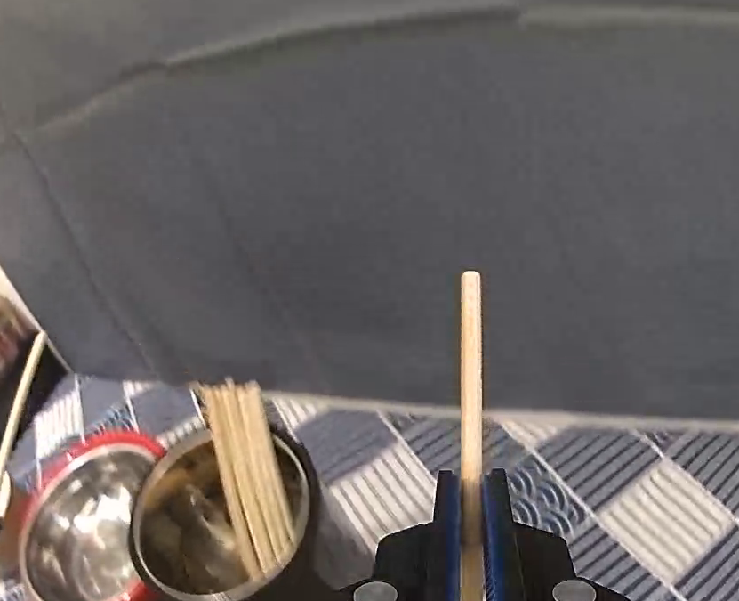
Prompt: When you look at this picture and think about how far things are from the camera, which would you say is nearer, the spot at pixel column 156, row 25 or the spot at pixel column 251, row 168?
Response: the spot at pixel column 156, row 25

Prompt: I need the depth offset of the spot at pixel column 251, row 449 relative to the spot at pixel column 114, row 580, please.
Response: -113 millimetres

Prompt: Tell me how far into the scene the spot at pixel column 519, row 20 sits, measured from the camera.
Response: 228 millimetres

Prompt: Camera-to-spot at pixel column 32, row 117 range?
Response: 362 millimetres

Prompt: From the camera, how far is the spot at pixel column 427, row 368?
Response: 419 millimetres

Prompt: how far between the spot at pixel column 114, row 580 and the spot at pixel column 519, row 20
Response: 488 millimetres

